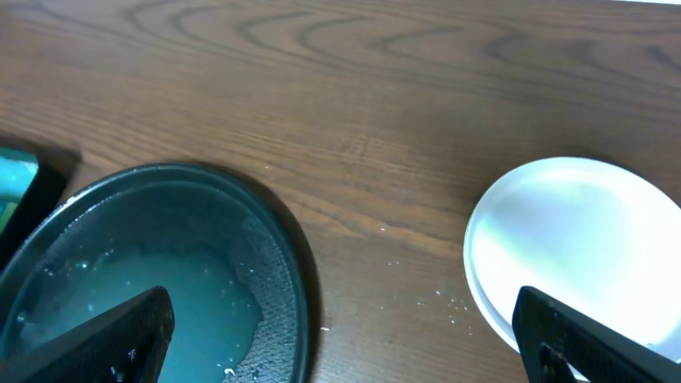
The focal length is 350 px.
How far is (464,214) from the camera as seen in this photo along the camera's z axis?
0.346 m

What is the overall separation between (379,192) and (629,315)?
0.242 meters

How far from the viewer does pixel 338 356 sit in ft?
1.046

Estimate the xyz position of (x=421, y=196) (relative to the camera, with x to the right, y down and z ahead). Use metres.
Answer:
(0.088, 0.006, 0.358)

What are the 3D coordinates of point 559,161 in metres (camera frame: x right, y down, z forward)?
(0.204, -0.027, 0.315)

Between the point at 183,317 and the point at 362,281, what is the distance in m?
0.185

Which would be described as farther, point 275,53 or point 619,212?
point 275,53

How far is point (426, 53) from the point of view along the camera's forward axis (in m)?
0.415

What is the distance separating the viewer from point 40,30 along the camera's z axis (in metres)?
0.533

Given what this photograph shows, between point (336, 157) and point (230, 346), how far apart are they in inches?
8.66

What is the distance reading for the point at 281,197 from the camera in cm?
38.1

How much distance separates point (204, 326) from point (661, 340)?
403 millimetres

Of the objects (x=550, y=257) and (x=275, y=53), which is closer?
(x=550, y=257)

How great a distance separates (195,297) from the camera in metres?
0.353

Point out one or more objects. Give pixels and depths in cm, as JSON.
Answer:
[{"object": "plates", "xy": [581, 250], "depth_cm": 31.1}]

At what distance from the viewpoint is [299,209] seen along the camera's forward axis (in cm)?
37.3

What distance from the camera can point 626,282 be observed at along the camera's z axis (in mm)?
298
